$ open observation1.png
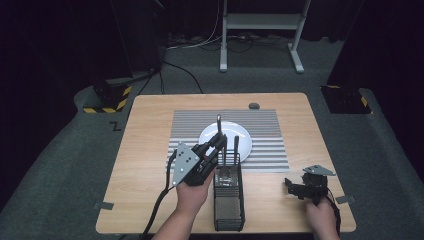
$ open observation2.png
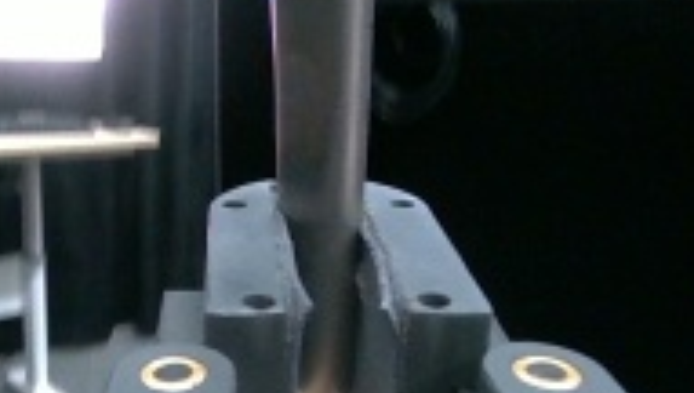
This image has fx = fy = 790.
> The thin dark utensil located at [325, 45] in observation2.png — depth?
Roughly 9 cm
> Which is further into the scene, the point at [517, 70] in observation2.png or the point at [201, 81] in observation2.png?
The point at [201, 81] in observation2.png
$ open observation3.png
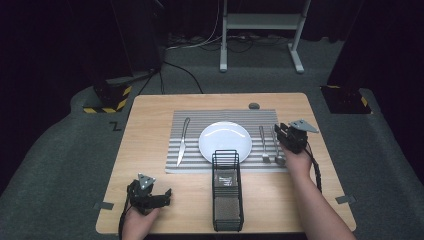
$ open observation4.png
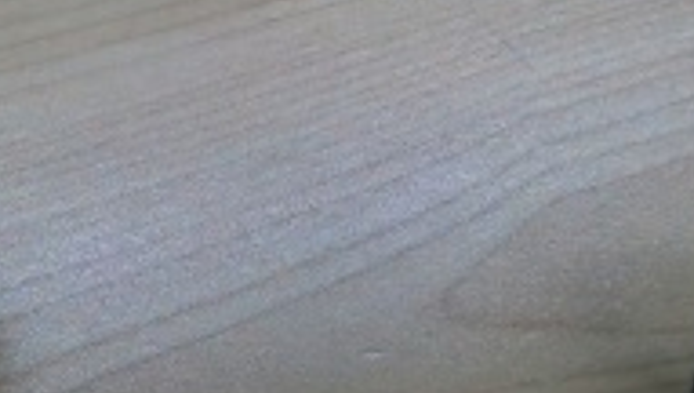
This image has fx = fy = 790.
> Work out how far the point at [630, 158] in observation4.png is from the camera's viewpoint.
Roughly 12 cm
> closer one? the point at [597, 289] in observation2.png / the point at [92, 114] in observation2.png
The point at [597, 289] in observation2.png
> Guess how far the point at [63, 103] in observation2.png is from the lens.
Roughly 213 cm
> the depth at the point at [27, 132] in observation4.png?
Roughly 11 cm
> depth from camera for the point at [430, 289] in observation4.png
Roughly 10 cm
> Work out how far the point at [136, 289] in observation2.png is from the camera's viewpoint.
Roughly 243 cm
